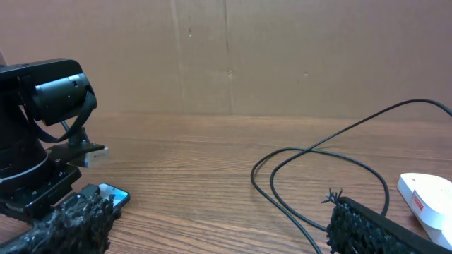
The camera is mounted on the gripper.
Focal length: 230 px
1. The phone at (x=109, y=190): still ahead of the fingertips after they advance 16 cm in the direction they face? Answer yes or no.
Yes.
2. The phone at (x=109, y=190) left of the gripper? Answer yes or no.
Yes.
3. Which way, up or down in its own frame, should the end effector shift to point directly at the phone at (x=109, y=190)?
Down.
